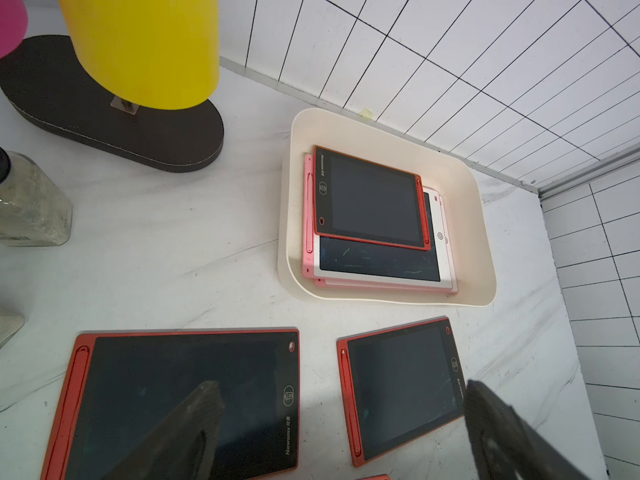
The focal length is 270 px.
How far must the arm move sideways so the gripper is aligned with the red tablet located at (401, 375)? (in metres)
0.099 right
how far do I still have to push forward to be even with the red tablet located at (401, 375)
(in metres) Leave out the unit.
0.211
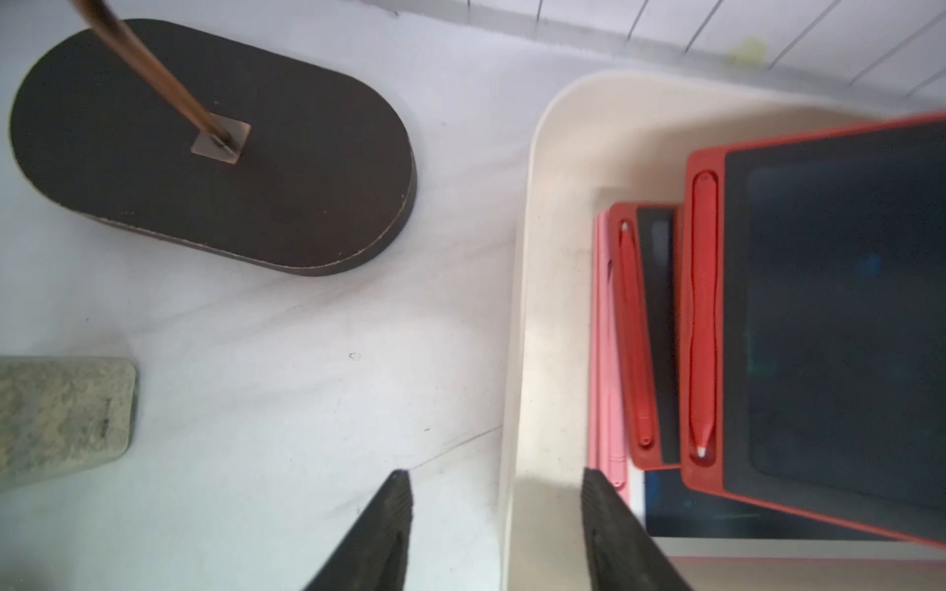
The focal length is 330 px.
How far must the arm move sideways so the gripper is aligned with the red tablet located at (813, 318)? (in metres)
0.125 right
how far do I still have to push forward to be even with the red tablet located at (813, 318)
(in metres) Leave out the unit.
0.048
